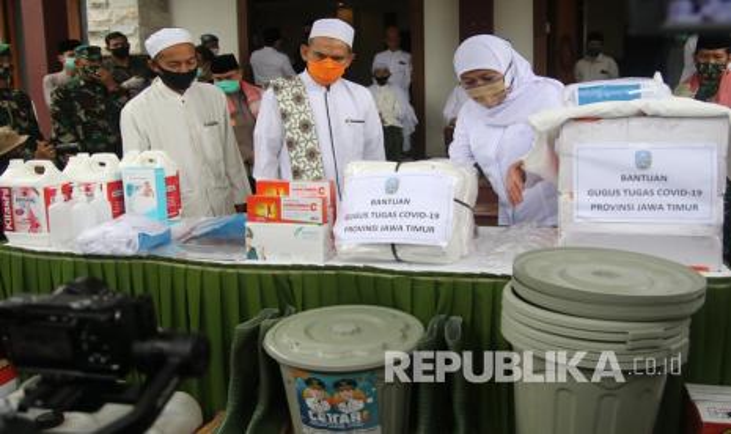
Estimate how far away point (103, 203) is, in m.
2.334
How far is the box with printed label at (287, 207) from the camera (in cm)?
213.5
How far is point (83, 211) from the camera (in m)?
2.307
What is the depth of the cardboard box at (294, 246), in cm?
213.5
